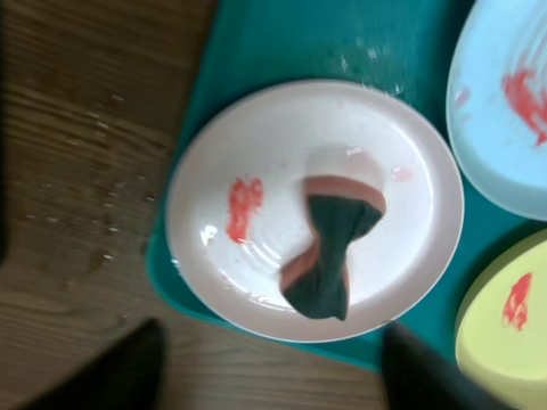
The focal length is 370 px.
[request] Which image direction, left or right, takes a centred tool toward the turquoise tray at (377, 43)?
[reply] right
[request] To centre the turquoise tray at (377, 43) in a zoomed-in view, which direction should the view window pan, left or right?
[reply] right
